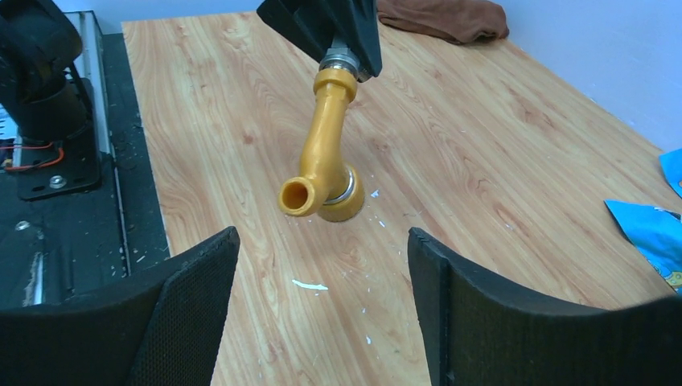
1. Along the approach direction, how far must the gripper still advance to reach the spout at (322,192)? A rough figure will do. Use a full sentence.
Ignoring sideways offset, the spout at (322,192) is ahead of the fingertips along the gripper's pointing direction by 0.04 m.
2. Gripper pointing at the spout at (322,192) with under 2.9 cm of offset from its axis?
Yes
